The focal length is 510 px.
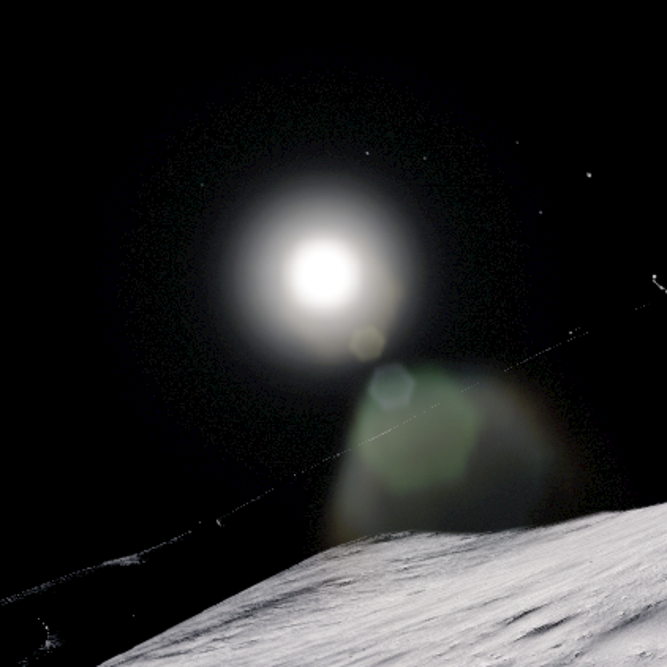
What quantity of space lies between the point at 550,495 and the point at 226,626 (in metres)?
24.0

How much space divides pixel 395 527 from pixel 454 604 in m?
35.8

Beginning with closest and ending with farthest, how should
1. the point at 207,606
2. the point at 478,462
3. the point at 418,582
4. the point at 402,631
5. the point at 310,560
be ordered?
the point at 402,631
the point at 418,582
the point at 310,560
the point at 207,606
the point at 478,462

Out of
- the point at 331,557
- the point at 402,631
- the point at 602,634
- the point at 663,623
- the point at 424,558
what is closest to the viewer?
the point at 663,623

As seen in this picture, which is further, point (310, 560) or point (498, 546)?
point (310, 560)

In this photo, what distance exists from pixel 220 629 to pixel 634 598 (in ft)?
81.9

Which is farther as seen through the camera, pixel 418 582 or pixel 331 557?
pixel 331 557

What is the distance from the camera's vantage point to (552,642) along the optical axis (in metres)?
4.06

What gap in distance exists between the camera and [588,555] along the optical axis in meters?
9.29

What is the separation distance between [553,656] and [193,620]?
1402 inches

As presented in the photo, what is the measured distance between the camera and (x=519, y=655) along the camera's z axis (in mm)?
4137

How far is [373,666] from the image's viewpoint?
664cm

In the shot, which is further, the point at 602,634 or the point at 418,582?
the point at 418,582

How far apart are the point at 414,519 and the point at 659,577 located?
42.9 m

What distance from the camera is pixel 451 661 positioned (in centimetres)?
499

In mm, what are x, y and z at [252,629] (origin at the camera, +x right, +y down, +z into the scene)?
(-3358, 12805, 21165)

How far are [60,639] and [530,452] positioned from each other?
62.3 meters

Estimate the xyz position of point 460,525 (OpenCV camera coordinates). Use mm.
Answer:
(9540, 14460, 35747)

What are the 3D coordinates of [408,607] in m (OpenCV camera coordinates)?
(2.03, 7.31, 12.72)

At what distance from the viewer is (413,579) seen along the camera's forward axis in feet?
73.5

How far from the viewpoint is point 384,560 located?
31.5m

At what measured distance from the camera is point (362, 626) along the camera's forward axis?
12119mm

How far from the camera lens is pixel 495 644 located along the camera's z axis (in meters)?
4.86
